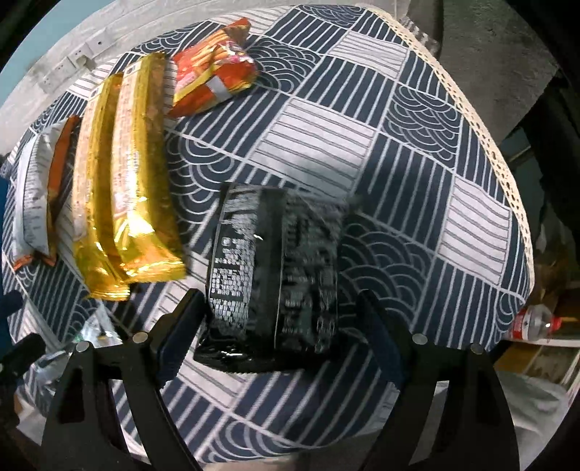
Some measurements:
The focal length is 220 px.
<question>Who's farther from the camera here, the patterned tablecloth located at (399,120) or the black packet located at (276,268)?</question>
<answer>the patterned tablecloth</answer>
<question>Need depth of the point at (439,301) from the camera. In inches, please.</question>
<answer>4.6 inches</answer>
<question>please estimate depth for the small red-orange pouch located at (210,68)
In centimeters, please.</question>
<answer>12.1 centimeters</answer>
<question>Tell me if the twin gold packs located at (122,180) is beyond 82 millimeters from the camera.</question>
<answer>yes</answer>
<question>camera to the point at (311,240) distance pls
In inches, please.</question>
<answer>4.2 inches</answer>
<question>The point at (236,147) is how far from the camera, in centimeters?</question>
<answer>15.1 centimeters</answer>
